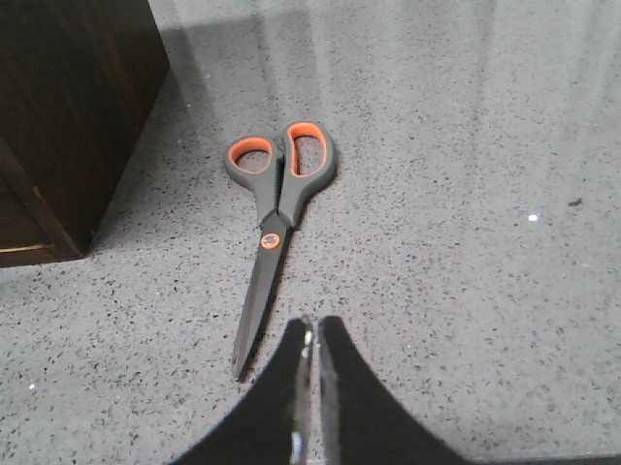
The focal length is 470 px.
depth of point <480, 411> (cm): 19.5
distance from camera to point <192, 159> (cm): 35.4
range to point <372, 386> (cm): 8.2
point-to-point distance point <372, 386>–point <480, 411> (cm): 13.7
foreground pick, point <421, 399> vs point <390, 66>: point <421, 399>
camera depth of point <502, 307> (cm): 22.9
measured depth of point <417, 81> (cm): 39.5
